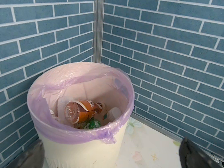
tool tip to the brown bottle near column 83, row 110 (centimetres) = 30.9
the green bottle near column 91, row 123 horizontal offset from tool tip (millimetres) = 51 to the left
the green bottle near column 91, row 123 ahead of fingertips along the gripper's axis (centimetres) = 22.4
